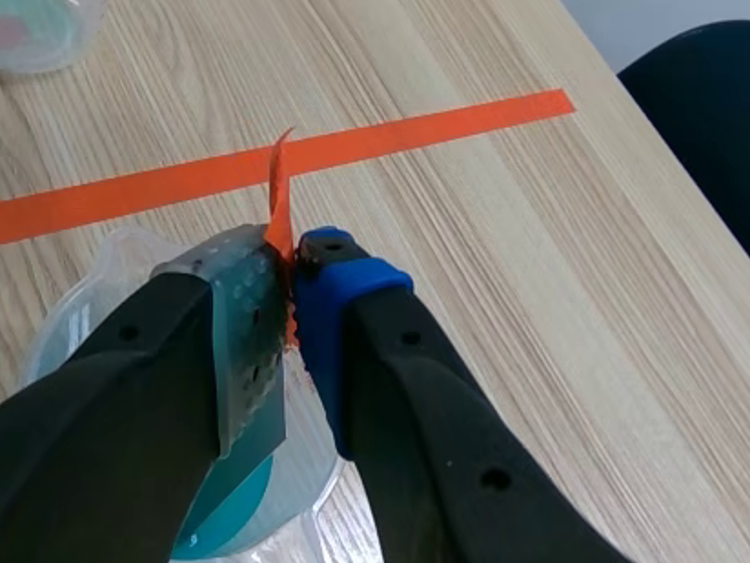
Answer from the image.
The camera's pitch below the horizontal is 54°.
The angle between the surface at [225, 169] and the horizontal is 0°.
